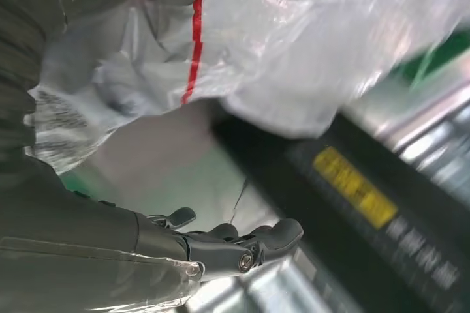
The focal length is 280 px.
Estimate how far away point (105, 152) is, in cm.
30.6
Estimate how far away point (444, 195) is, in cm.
24.9
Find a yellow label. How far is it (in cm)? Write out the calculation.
Location: (333, 166)
Edge pixels: (319, 153), (389, 220)
Size in pixels = √((389 − 319)² + (220 − 153)²) = 97 px
True size ≈ 9.3 cm
Depth = focal length × true size ÷ size in pixels = 280 × 9.3 ÷ 97 = 26.8 cm
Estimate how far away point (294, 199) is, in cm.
28.2
